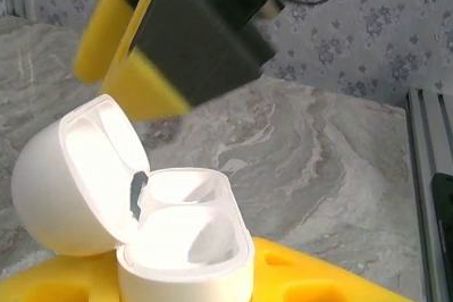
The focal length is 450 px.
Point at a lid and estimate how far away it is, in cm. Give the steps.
Pixel: (74, 173)
Edge pixels: (51, 124), (116, 247)
Span in pixels = sqrt((116 - 51)^2 + (247 - 124)^2) = 139 px
Actual span: about 2.1 cm
Depth = focal length * actual span / span in pixels = 450 * 2.1 / 139 = 6.8 cm
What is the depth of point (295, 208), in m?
0.473
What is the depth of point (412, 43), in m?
0.651
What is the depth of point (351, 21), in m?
0.668
